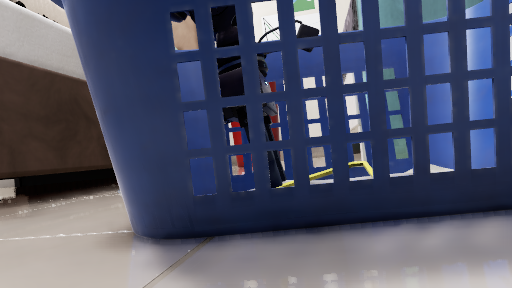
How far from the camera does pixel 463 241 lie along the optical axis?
231 millimetres

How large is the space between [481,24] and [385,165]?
0.136 m

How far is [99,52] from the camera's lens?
0.311 metres

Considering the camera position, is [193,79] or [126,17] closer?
[126,17]

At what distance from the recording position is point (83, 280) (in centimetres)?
23.0

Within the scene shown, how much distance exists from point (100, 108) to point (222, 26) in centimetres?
16.0

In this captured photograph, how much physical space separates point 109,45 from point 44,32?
3.568ft

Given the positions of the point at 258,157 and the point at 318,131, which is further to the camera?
the point at 318,131

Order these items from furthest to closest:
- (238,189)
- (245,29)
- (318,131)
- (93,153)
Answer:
(318,131)
(93,153)
(238,189)
(245,29)

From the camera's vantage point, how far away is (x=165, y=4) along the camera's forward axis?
29.4 cm

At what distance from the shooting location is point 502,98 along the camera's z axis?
29.3 centimetres

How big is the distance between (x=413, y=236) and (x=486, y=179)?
101 millimetres

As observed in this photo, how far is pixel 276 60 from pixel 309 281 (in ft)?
1.615

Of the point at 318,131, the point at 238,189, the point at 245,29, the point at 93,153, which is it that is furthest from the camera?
the point at 318,131

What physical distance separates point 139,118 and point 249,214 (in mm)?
127

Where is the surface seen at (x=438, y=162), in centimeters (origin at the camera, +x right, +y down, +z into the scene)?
(29.3, 3.0, 57.2)

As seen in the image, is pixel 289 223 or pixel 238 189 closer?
pixel 289 223

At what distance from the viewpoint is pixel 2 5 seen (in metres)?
1.031

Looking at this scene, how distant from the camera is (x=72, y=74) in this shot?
1295 mm

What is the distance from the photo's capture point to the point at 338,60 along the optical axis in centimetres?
29.4

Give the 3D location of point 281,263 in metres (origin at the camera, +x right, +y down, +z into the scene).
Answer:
(0.016, 0.075, 0.224)

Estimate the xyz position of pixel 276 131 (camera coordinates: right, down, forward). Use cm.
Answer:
(12.9, -7.8, 223.4)

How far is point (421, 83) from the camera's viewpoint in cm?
29.4
